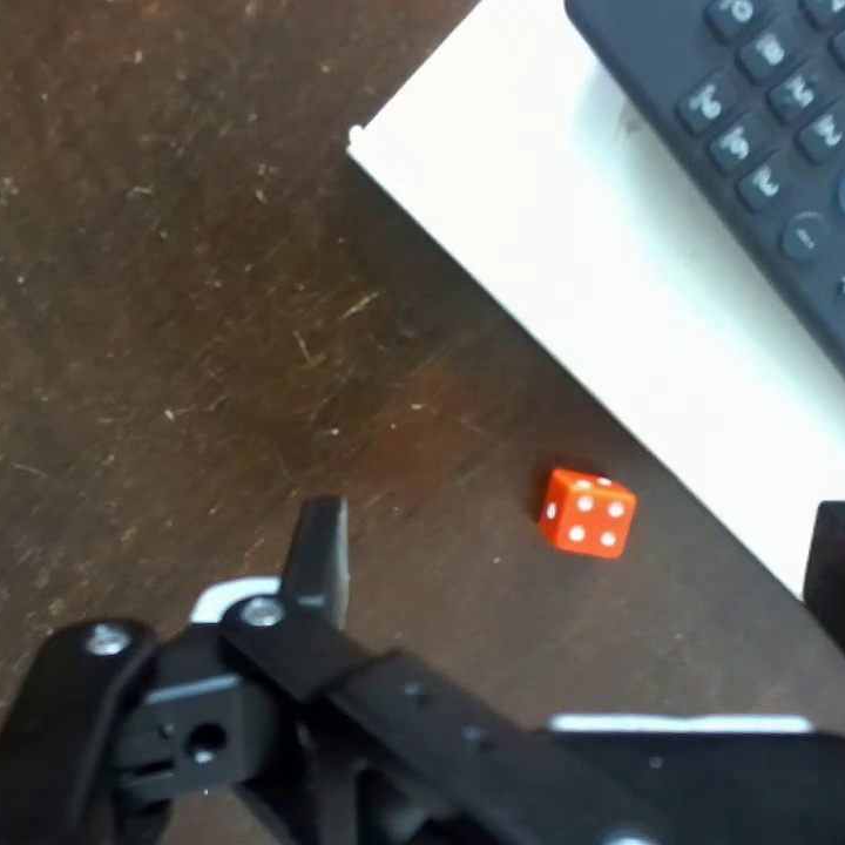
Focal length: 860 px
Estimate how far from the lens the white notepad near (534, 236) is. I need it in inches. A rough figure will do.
7 in
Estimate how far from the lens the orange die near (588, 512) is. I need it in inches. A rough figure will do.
7 in
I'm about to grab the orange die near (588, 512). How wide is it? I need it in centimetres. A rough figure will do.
2 cm
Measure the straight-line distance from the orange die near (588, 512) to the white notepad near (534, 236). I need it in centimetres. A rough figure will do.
6 cm
